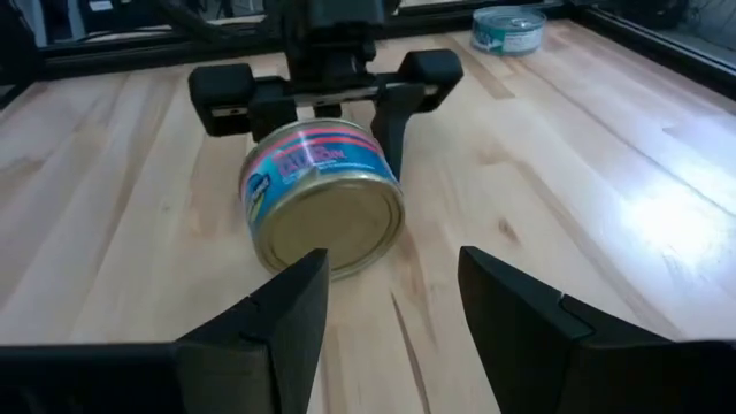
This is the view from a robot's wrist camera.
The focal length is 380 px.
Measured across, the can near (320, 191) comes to 7 centimetres.
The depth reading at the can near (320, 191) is 17 centimetres.
